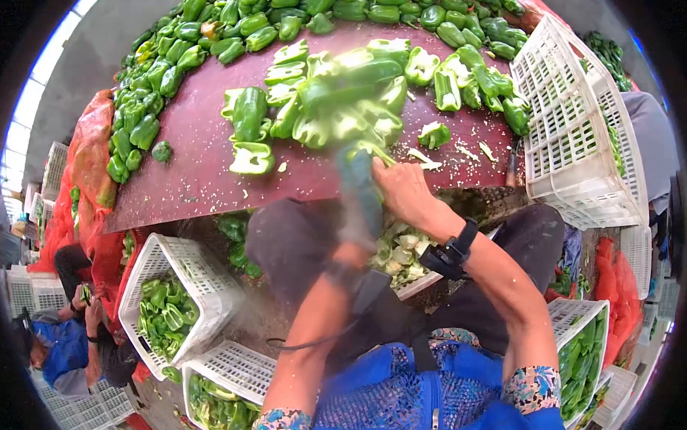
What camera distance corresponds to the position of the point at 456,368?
0.238 metres

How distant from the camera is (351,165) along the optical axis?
314 millimetres

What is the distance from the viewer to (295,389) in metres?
0.233

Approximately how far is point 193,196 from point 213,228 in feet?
1.328

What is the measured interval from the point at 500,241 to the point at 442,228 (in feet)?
0.858

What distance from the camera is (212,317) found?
23.22 inches

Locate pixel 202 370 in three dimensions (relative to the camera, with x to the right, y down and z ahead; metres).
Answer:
(-0.455, 0.492, 0.493)

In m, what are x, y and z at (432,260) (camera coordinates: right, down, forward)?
(0.136, 0.068, 0.322)

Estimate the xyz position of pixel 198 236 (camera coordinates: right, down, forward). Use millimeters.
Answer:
(-633, 89, 843)

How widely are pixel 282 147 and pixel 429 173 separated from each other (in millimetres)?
321

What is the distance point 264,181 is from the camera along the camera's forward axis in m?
0.472

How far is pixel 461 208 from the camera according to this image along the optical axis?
0.672 meters

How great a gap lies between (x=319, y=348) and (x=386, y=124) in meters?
0.412

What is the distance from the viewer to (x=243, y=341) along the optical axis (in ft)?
2.457

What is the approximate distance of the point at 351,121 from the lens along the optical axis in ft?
1.474

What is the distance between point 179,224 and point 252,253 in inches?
31.60

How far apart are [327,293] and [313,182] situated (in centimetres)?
24.0

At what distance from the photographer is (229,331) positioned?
749mm
